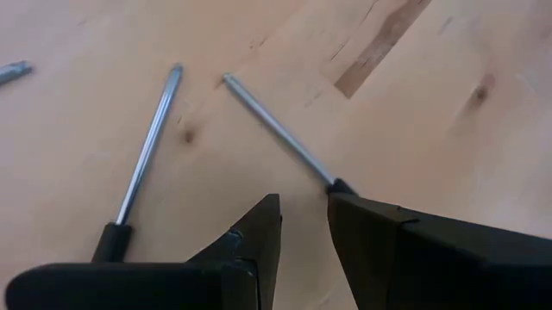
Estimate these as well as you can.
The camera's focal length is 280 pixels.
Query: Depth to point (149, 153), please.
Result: Looks like 10.0cm.
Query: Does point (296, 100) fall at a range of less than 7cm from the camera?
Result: No.
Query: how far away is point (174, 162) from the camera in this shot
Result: Point (174, 162) sits about 10.2cm away.
